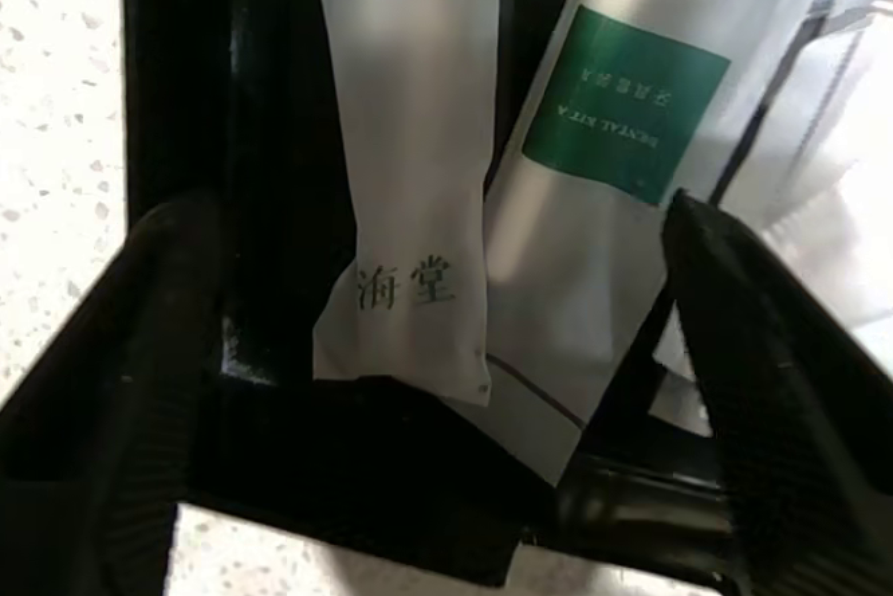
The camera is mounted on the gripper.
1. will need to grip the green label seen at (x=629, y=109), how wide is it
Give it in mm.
~27 mm
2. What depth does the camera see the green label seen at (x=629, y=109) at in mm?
~153 mm
